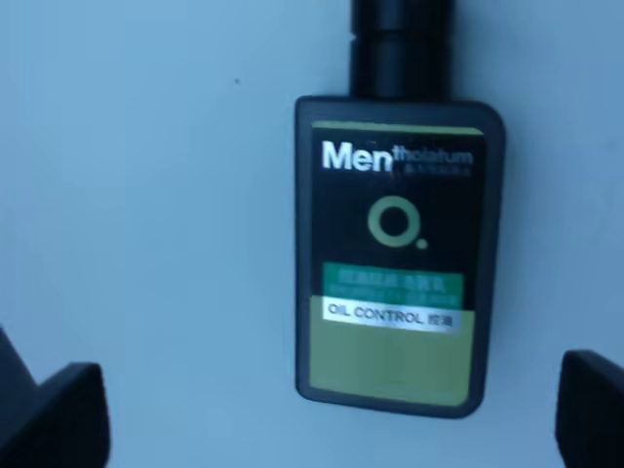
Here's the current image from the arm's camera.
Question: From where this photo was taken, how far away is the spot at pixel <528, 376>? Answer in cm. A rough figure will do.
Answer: Roughly 22 cm.

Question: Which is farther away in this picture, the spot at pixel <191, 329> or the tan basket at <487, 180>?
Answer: I don't see any tan basket in this image.

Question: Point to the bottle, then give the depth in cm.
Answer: <396, 253>, 18 cm

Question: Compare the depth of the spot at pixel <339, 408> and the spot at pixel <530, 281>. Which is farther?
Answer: The spot at pixel <339, 408>.

